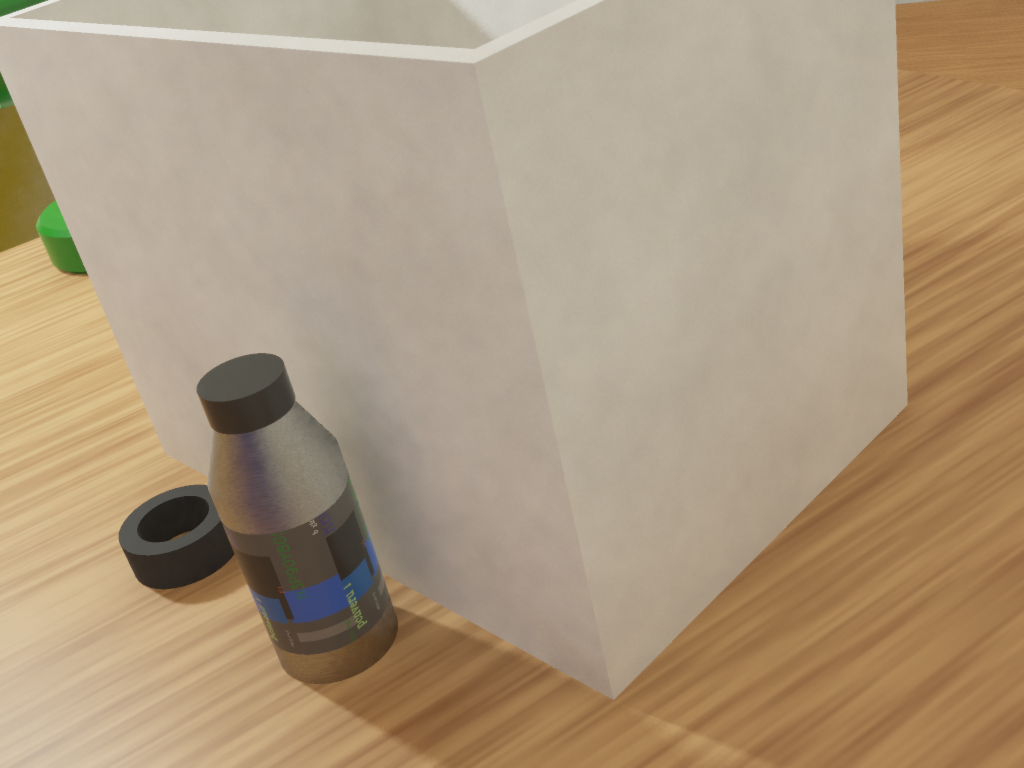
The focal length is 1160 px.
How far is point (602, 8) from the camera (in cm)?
30.9
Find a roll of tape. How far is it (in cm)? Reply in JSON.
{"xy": [182, 552], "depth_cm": 48.8}
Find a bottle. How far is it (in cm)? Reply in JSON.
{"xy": [294, 523], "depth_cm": 39.2}
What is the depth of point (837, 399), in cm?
45.6
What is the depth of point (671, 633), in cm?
41.0
